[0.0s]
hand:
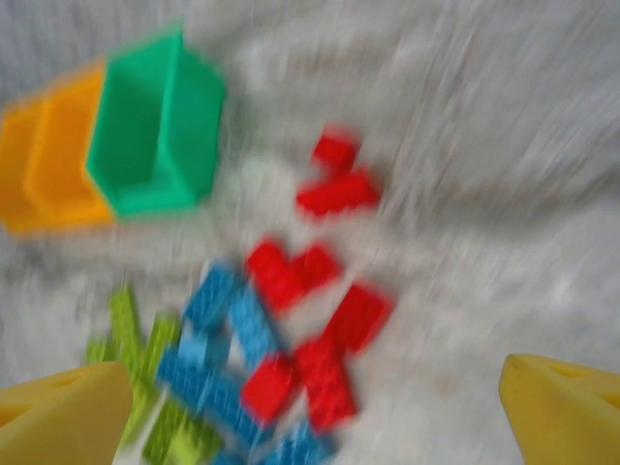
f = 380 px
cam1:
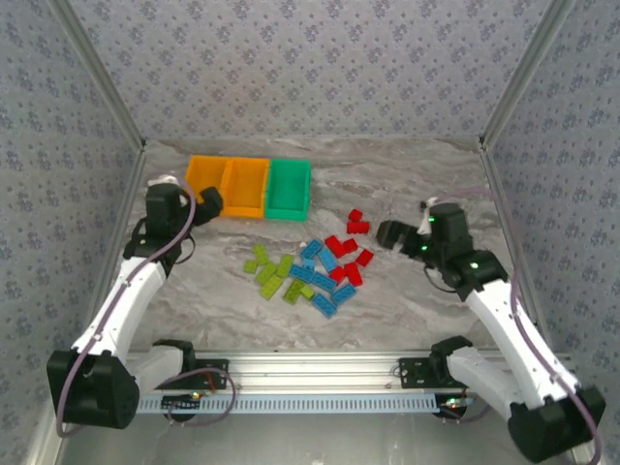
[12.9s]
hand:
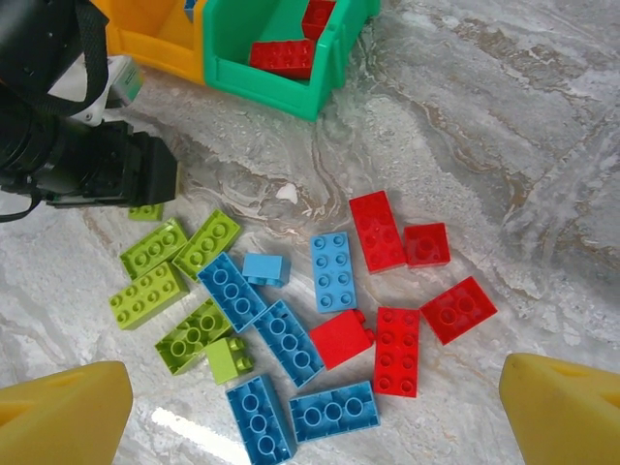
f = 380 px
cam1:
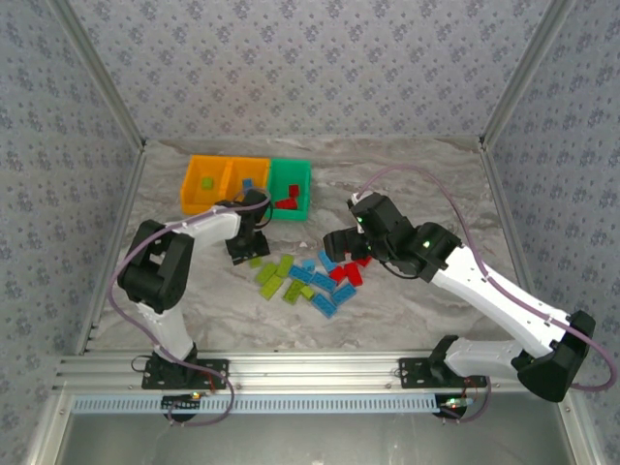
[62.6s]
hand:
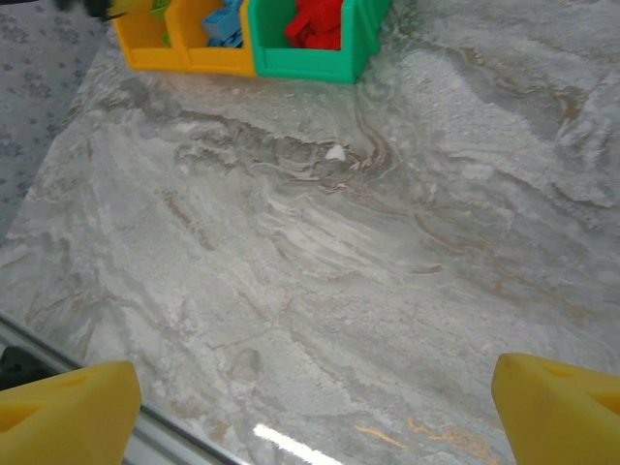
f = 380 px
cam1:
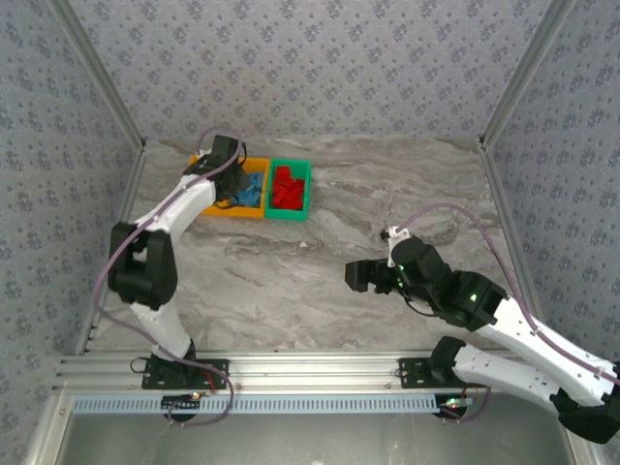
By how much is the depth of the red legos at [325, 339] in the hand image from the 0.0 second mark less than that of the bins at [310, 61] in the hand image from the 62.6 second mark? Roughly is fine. 0.09 m
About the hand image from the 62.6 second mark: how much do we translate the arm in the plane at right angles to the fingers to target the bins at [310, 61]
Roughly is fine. 0.00 m to the left, 0.07 m up
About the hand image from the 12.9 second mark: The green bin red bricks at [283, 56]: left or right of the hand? left
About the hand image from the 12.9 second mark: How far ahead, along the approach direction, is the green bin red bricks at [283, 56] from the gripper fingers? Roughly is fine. 0.34 m
